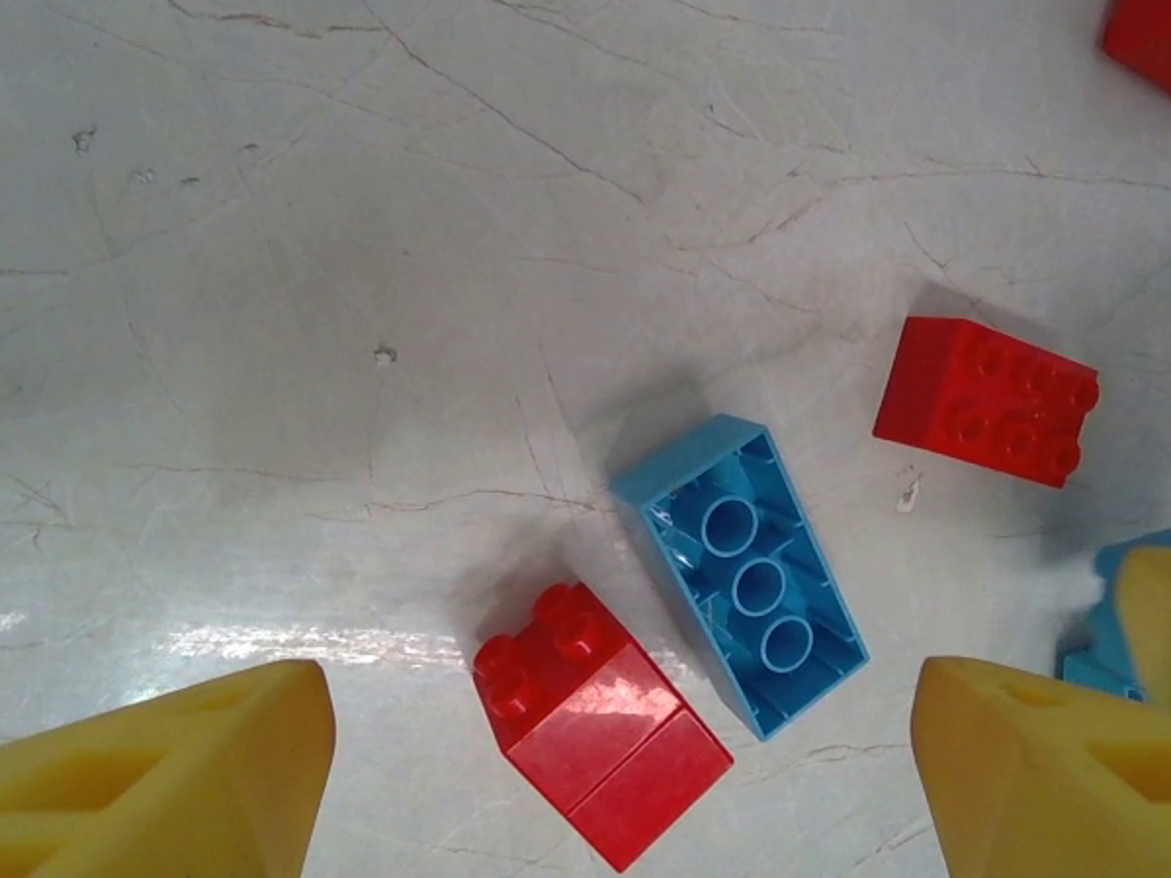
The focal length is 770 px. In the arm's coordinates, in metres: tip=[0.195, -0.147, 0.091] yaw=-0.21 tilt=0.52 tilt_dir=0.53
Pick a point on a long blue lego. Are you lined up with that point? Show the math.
Long blue lego: at (714, 501)
Spot straight below the gripper: (478, 541)
Error right in the image ≈ 0.043 m
Error up in the image ≈ 0.009 m
Image right, in the arm's axes = (cos(yaw), sin(yaw)) = (cos(-0.21), sin(-0.21)) = (0.978, -0.208)
Image up, in the arm's axes = (-sin(yaw), cos(yaw)) = (0.208, 0.978)
Move = error right × image right + error up × image up = 0.043 × (0.978, -0.208) + 0.009 × (0.208, 0.978) = (0.044, 0.000) m
Goal = tip + move = (0.195, -0.147) + (0.044, 0.000) = (0.239, -0.147) m
Length of the move = √(0.044² + 0.000²) = 0.044 m
Lined up (within 0.02 m)? 0.044 ≥ 0.02, so no
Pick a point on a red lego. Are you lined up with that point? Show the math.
Red lego: at (984, 397)
Spot straight below the gripper: (478, 541)
Error right in the image ≈ 0.115 m
Error up in the image ≈ 0.028 m
Image right, in the arm's axes = (cos(yaw), sin(yaw)) = (cos(-0.21), sin(-0.21)) = (0.978, -0.208)
Image up, in the arm's axes = (-sin(yaw), cos(yaw)) = (0.208, 0.978)
Move = error right × image right + error up × image up = 0.115 × (0.978, -0.208) + 0.028 × (0.208, 0.978) = (0.118, 0.003) m
Goal = tip + move = (0.195, -0.147) + (0.118, 0.003) = (0.313, -0.144) m
Length of the move = √(0.118² + 0.003²) = 0.118 m
Lined up (within 0.02 m)? 0.118 ≥ 0.02, so no
